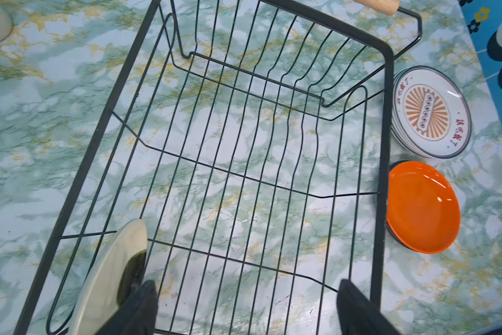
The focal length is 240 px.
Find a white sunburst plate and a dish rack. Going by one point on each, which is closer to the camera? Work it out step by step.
White sunburst plate: at (430, 105), depth ~ 48.1 cm
Dish rack: at (239, 144), depth ~ 40.7 cm
Comparison: 40.7 < 48.1
Closer: dish rack
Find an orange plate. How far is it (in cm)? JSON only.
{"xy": [423, 215], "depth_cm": 43.6}
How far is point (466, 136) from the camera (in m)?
0.47
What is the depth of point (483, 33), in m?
0.62
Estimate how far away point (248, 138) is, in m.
0.41
